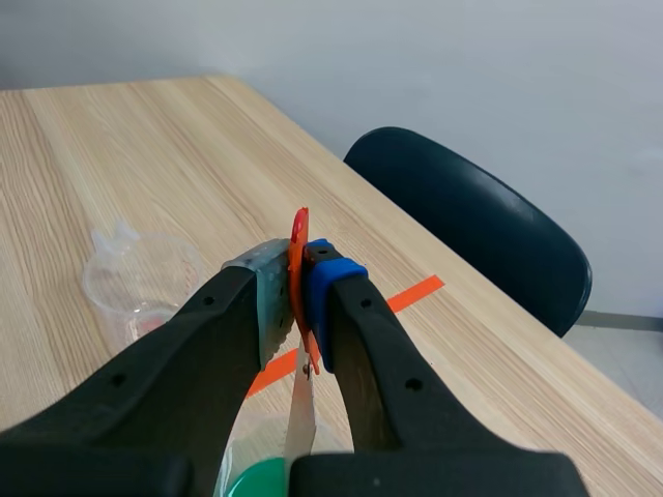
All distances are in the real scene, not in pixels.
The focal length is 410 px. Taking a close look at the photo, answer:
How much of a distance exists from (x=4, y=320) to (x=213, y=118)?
476mm

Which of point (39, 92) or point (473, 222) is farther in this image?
point (39, 92)

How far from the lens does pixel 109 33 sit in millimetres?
810

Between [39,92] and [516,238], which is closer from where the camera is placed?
[516,238]

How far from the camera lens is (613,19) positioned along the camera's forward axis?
0.836m

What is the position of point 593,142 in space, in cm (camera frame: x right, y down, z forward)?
(65.8, -26.8, 103.6)

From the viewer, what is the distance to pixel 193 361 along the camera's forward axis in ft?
0.245

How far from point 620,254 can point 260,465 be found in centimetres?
142.3

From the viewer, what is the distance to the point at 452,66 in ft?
2.919

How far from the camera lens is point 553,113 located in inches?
38.41

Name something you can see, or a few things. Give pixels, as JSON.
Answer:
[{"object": "orange clip", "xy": [298, 242]}]

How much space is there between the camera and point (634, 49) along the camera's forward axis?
880mm

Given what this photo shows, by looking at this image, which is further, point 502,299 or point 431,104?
point 431,104

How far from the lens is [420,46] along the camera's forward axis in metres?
0.858

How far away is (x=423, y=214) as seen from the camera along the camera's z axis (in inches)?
25.50

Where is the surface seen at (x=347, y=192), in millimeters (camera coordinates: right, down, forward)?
(15, -85, 642)

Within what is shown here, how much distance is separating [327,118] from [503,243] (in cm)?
54.9

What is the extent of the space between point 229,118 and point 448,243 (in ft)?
1.481
